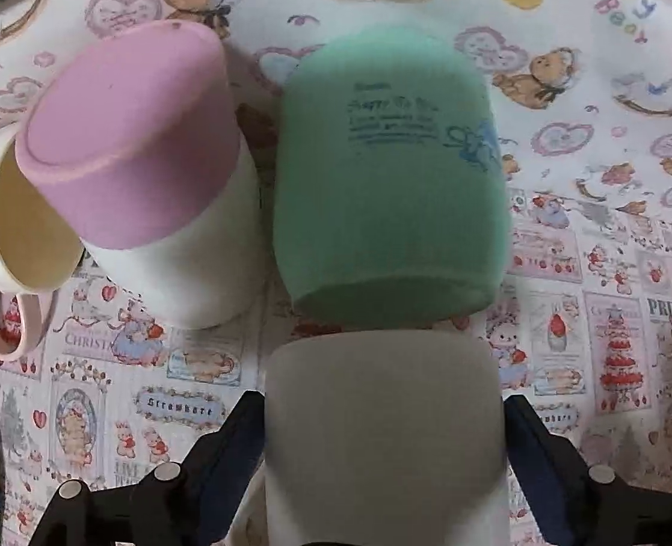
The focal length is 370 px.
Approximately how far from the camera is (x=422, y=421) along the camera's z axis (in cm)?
7.9

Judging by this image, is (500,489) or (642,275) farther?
(642,275)

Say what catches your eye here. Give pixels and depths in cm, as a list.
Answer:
- mint green mug (389, 187): 9.5 cm
- white mug (386, 476): 7.4 cm
- pink-and-white cup (142, 163): 7.2 cm

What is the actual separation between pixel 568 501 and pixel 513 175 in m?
0.179

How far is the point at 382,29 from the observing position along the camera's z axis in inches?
4.22

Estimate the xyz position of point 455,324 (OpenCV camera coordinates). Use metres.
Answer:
(0.056, 0.024, 0.168)

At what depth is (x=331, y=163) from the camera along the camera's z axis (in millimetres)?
102

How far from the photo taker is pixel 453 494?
7.2 centimetres

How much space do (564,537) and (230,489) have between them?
8.0cm

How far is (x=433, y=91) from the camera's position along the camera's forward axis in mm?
102

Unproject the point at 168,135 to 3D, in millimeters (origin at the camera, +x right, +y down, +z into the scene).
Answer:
(-38, -31, 72)

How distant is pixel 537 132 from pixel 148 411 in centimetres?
22.4

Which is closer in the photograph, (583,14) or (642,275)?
(583,14)

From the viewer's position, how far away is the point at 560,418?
0.152 m

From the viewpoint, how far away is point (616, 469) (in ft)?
0.463

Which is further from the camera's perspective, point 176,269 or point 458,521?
point 176,269

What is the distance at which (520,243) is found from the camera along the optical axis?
0.188 meters

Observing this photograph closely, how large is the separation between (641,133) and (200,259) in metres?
0.211
